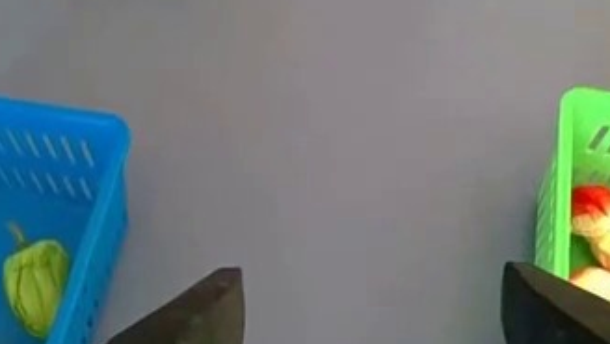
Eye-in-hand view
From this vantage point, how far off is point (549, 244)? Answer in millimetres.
202 millimetres, roughly.
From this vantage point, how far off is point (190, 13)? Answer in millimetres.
299 millimetres, roughly.
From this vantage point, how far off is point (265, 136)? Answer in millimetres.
268 millimetres, roughly.
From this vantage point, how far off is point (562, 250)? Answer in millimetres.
186 millimetres, roughly.
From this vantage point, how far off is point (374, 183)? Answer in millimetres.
257 millimetres, roughly.
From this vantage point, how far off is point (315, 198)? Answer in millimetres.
254 millimetres, roughly.
